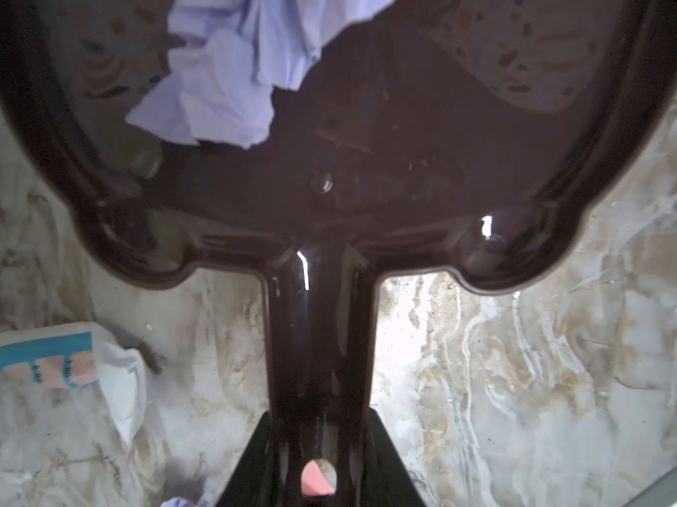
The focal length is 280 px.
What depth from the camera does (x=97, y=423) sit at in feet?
0.509

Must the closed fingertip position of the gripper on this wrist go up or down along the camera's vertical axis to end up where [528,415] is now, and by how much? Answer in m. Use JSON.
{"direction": "down", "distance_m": 0.025}

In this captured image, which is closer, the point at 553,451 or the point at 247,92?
the point at 247,92

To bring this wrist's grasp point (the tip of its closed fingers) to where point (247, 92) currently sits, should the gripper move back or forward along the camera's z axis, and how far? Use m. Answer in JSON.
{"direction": "back", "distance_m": 0.024}

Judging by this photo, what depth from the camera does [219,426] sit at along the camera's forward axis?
0.155 metres

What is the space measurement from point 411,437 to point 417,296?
0.076 meters

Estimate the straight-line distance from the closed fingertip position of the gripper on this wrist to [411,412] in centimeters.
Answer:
8.3

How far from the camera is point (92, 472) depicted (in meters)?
0.161

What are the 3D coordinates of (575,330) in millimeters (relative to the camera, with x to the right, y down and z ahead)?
(115, 35, 147)

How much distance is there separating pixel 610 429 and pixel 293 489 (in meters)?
0.184

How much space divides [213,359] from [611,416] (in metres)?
0.212

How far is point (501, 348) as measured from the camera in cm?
14.8

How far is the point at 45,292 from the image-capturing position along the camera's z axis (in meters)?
0.141

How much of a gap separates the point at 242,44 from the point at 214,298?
111 mm

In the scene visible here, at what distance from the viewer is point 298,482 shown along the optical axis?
61 mm

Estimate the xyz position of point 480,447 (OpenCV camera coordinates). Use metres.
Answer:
(0.077, 0.100, 0.158)

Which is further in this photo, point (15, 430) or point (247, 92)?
point (15, 430)

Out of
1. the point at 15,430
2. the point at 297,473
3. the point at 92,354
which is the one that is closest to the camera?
the point at 297,473

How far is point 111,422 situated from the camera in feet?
0.509

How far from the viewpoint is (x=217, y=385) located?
15.1cm

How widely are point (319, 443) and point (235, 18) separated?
9.9cm

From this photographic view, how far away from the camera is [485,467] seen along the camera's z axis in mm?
160

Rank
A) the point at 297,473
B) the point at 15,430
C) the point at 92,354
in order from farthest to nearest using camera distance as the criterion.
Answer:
the point at 15,430
the point at 92,354
the point at 297,473

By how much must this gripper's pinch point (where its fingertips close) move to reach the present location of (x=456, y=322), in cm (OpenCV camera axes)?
(6.7, -2.3, 5.5)

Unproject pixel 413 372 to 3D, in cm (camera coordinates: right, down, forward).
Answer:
(3.8, 5.9, 15.0)

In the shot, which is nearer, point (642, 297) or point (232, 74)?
point (232, 74)

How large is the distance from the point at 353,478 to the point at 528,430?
0.138 m
